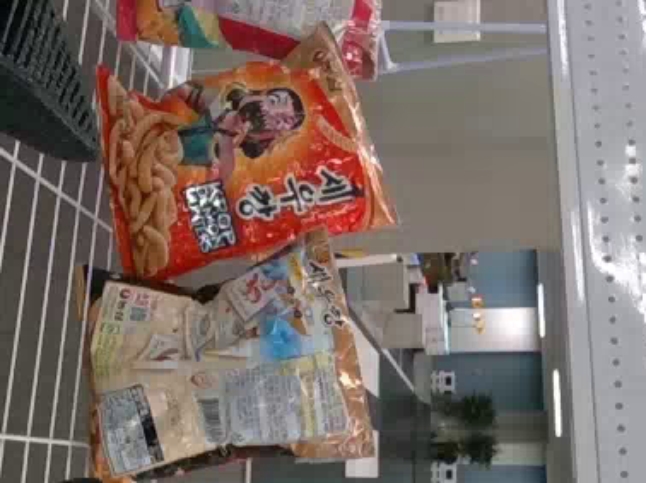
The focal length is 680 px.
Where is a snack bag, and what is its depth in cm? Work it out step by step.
Location: (255, 154)
Edge pixels: (109, 178), (367, 132)
Size in pixels = √((367 - 109)² + (178 - 132)²) = 262 px
Real size ≈ 20.1 cm
Depth = focal length · real size / size in pixels = 680 · 20.1 / 262 = 52.2 cm
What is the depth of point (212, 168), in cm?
51.0
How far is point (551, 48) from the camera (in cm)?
55.8
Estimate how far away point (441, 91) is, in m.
1.712
